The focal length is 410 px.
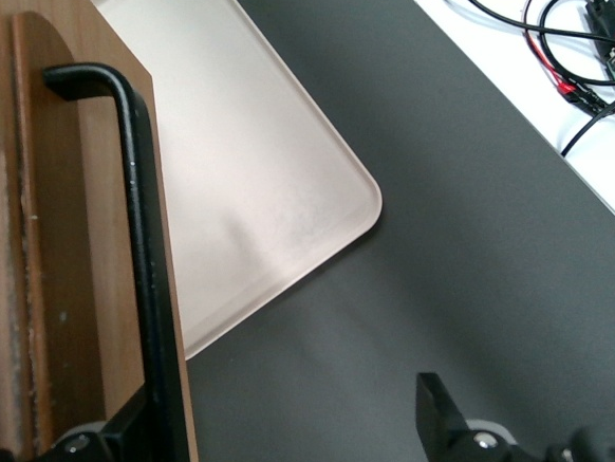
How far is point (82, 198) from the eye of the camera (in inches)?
6.10

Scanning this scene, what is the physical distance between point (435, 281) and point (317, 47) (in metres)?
0.27

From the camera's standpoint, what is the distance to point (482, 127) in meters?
0.40

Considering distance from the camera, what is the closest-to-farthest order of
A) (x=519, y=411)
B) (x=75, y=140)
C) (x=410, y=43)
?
(x=75, y=140), (x=519, y=411), (x=410, y=43)

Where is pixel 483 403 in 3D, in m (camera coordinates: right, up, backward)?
(0.161, -0.157, -0.362)

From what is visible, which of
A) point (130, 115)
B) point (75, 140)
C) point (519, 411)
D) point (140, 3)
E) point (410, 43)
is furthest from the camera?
point (140, 3)

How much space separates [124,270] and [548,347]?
0.37 m

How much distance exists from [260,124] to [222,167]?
0.191 ft

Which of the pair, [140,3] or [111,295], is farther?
[140,3]

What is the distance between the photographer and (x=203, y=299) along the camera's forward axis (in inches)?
15.55

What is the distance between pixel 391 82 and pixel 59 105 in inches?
12.97

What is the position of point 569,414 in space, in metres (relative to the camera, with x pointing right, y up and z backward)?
(0.236, -0.166, -0.354)

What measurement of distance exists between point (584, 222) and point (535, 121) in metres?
0.11

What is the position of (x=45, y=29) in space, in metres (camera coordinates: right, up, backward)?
(-0.096, 0.074, -0.152)

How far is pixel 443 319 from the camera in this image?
37.5cm

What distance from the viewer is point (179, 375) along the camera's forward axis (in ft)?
0.43

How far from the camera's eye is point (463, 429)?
0.10m

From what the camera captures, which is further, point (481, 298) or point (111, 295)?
point (481, 298)

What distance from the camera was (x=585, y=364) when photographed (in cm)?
35.8

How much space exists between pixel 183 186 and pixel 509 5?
38.3 cm

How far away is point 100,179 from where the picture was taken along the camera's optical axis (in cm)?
16.9

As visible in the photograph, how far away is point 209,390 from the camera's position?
0.38 m

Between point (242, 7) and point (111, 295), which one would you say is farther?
point (242, 7)
